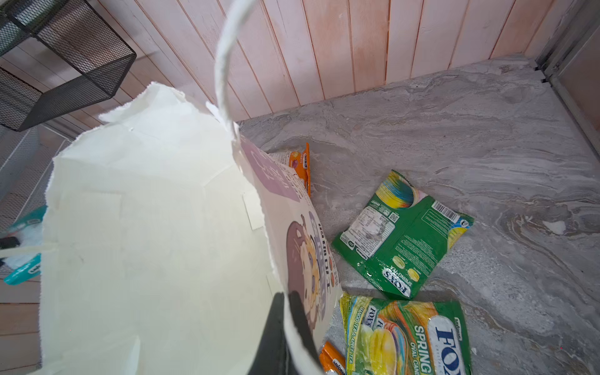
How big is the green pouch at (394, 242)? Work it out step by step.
Physical size ≈ 16.0 cm
Edges: (365, 278), (432, 197)
Size in the image = √((432 − 365)² + (278 − 197)²) = 105 px
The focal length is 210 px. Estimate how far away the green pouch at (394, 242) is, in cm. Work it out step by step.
Distance = focal length × physical size / size in the image = 210 × 16.0 / 105 = 32.0 cm
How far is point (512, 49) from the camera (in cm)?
39.1
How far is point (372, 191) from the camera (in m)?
0.396
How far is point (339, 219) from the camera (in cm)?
39.7
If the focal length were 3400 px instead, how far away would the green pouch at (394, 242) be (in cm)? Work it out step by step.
Distance = focal length × physical size / size in the image = 3400 × 16.0 / 105 = 518.1 cm
